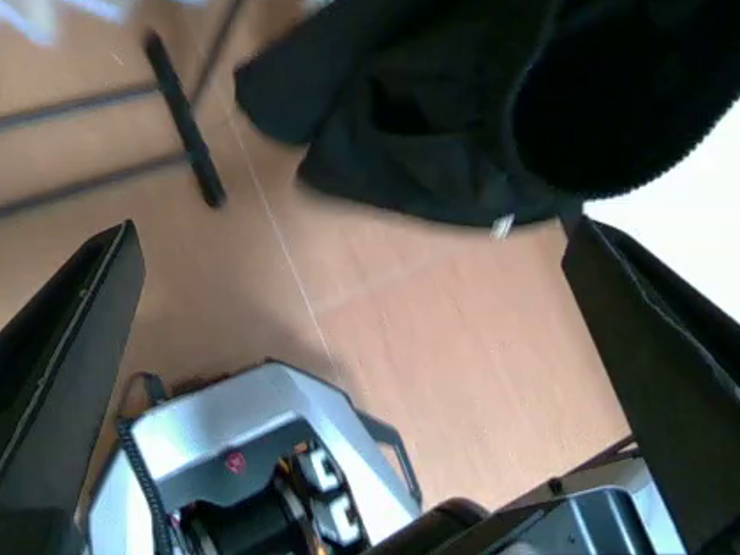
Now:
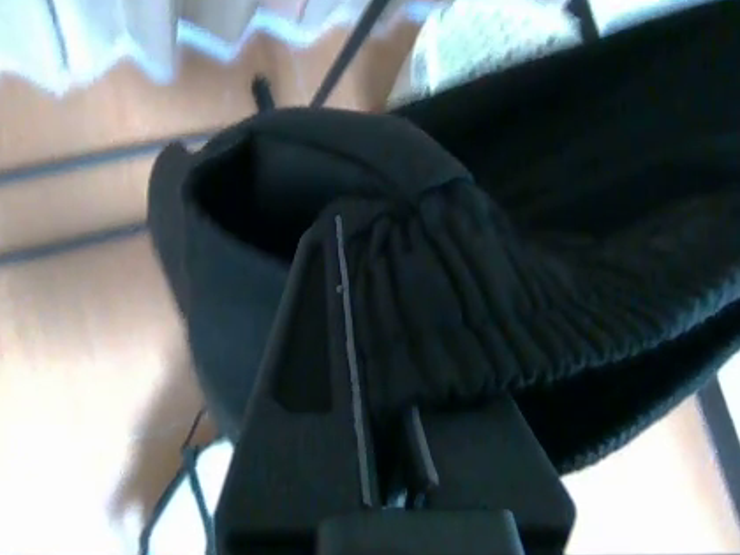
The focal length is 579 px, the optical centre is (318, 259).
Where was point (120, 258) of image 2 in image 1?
[18, 236]
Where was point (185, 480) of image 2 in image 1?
[121, 452]
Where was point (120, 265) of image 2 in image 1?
[22, 243]
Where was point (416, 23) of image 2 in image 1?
out of view
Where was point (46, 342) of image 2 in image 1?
out of view
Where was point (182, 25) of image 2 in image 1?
out of view
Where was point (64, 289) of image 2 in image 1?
out of view
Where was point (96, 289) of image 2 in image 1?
out of view
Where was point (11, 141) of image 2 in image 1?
out of view
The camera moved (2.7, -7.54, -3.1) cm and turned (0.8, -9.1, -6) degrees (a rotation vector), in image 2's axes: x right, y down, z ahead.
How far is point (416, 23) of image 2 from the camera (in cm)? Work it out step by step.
Match in image 1: out of view, so can't triangulate
Estimated depth ≈ 147.2 cm
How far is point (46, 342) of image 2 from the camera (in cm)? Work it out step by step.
Match in image 1: out of view, so can't triangulate
Estimated depth ≈ 111.8 cm
